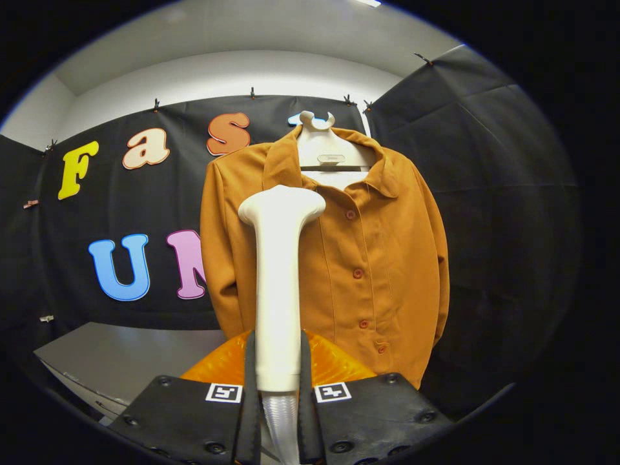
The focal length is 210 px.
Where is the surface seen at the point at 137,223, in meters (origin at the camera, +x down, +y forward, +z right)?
(-0.053, 0.641, -0.686)

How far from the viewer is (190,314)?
69.7cm

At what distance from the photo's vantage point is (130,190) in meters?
0.630

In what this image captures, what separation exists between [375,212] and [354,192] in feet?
0.168

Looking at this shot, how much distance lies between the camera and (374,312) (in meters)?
0.304

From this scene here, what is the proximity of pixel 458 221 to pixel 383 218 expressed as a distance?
519mm

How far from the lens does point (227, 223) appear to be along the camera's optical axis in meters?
0.281

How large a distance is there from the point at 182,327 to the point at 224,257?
70.2 centimetres

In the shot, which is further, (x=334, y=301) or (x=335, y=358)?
(x=334, y=301)

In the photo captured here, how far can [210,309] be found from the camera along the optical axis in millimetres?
729

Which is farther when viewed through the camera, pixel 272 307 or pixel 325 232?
pixel 325 232

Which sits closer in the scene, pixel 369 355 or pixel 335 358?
pixel 335 358

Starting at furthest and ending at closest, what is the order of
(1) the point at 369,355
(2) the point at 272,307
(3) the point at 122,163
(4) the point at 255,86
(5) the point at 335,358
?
(4) the point at 255,86 > (3) the point at 122,163 > (1) the point at 369,355 > (2) the point at 272,307 > (5) the point at 335,358

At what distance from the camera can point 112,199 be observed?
0.587 metres

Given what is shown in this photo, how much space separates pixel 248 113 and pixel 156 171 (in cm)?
53.7

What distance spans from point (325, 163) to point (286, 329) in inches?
11.63

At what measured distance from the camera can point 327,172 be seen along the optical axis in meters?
0.327

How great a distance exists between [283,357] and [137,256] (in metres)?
0.857

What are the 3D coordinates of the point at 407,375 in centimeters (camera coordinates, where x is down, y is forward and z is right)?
(31.6, 29.0, 21.2)

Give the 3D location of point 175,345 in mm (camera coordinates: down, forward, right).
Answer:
(270, 309, -269)

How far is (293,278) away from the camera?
13.8 centimetres

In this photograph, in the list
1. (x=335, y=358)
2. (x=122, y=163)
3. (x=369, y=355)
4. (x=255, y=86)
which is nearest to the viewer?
(x=335, y=358)

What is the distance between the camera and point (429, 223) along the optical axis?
0.359 metres
